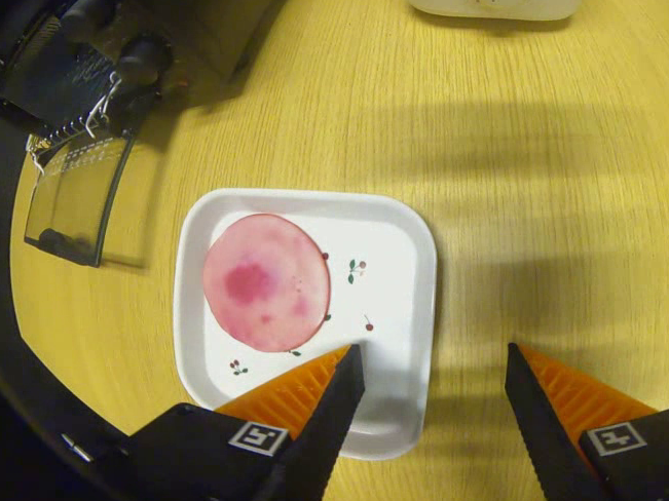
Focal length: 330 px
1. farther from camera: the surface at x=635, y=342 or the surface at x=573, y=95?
the surface at x=573, y=95
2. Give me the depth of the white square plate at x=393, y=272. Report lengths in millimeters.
156 millimetres
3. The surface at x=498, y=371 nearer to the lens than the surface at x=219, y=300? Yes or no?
yes
